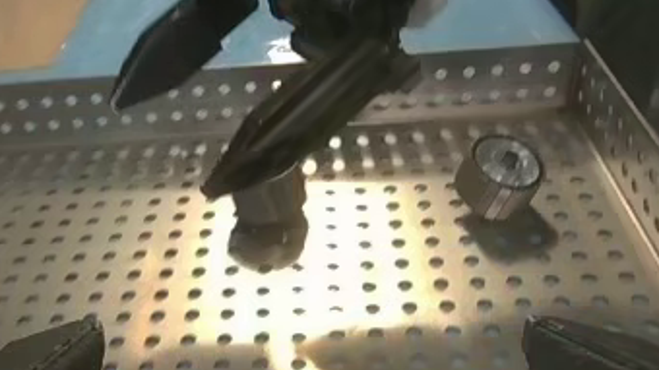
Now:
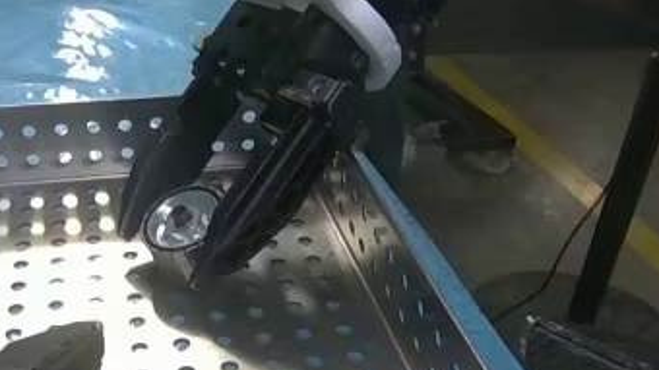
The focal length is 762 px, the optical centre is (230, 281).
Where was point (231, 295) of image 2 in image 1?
[512, 225]
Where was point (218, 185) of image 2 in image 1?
[493, 130]
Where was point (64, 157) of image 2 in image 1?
hidden
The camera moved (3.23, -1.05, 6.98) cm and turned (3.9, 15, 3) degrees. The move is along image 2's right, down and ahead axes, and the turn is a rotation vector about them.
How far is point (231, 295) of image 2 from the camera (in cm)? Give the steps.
Same point in image 1: (512, 225)
Lens distortion: small
With the camera's turn undone = (512, 225) rotated by (-3.9, -15, -3) degrees = (299, 270)
Disparity in x = 299 − 231 = 68 px
Pixels from centre = 299 − 230 = 69 px
Depth = (focal length × move right − pixels from centre × move ahead) / disparity = (762 × 3.23 − 69 × 6.98) / 68 = (2461.26 − 481.62) / 68 = 1979.64 / 68 = 29.1 cm
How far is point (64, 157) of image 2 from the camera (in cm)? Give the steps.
Same point in image 1: hidden, so can't triangulate
Depth ≈ 35.5 cm
